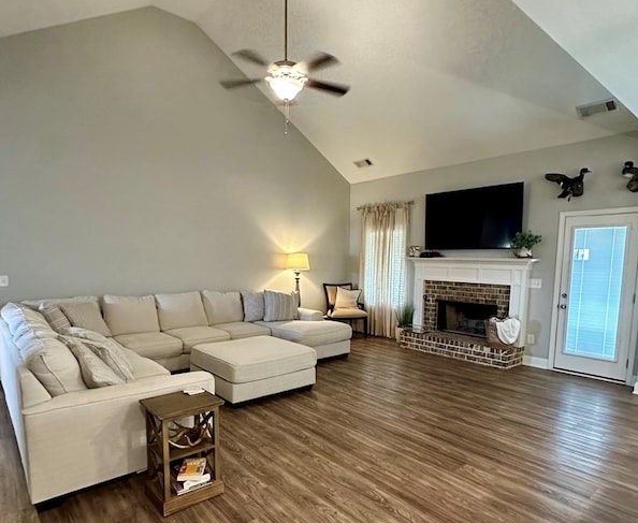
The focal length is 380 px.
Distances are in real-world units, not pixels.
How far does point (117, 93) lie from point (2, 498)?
14.4 feet

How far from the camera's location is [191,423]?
2.49 metres

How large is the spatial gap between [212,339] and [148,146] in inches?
106

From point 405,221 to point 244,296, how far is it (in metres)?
2.99

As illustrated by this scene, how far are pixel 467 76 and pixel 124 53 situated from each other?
164 inches

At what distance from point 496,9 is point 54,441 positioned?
4.88 meters

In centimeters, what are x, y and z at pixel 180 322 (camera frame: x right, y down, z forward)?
(-180, 80, 495)

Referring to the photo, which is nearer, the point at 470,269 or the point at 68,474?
the point at 68,474

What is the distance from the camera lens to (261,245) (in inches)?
245

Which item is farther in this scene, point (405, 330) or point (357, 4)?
point (405, 330)

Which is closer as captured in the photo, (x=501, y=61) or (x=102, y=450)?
(x=102, y=450)

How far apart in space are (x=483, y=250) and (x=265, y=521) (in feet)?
15.6

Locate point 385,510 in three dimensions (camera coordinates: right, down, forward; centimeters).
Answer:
(37, 142, 217)

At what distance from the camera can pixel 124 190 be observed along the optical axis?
4.88m

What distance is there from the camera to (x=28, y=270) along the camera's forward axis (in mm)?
4252

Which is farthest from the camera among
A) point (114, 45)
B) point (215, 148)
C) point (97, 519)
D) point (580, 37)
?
point (215, 148)

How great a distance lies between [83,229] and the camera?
15.0 ft

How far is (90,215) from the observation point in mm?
4628

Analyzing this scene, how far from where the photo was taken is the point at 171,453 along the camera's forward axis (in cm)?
213

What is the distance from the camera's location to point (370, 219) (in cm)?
710

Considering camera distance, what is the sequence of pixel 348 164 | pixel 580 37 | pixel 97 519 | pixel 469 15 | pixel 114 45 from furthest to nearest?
pixel 348 164
pixel 114 45
pixel 469 15
pixel 580 37
pixel 97 519

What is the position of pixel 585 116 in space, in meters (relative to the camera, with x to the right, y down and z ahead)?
(2.99, -1.62, 4.41)

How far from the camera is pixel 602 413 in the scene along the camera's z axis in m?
3.63
